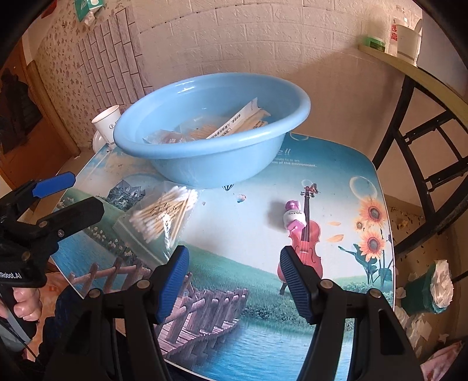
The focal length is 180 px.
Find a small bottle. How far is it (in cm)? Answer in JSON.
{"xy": [294, 217], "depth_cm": 16.9}
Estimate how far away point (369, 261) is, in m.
0.148
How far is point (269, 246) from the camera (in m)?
0.174
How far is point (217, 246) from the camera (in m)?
0.178
